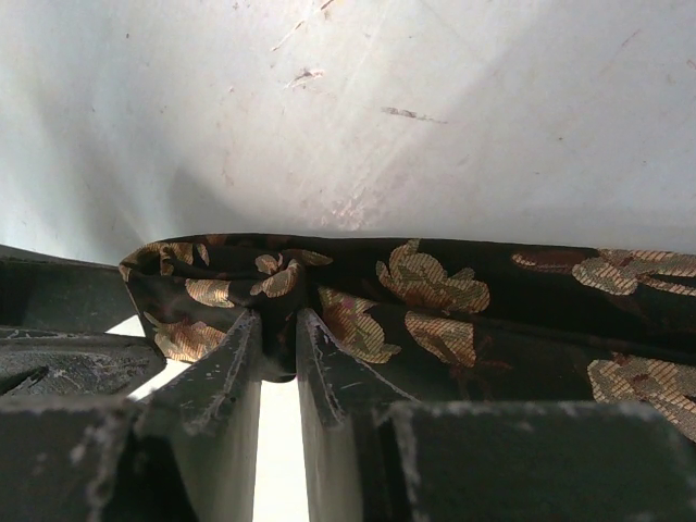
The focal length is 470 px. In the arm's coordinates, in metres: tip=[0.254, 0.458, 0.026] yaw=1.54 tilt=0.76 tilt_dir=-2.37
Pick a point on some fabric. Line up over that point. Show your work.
Fabric: at (482, 321)
Spot straight below the gripper: (277, 317)
Error right in the image ≈ 0.059 m
Error up in the image ≈ 0.013 m
Image right, in the arm's axes = (cos(yaw), sin(yaw)) = (cos(1.54), sin(1.54)) = (0.031, 1.000)
Image up, in the arm's axes = (-sin(yaw), cos(yaw)) = (-1.000, 0.031)
Move = error right × image right + error up × image up = 0.059 × (0.031, 1.000) + 0.013 × (-1.000, 0.031) = (-0.011, 0.059) m
Goal = tip + move = (0.254, 0.458) + (-0.011, 0.059) = (0.243, 0.517) m
Length of the move = √((-0.011)² + 0.059²) = 0.060 m
Lined up before the move (within 0.02 m)? 0.060 ≥ 0.02, so no
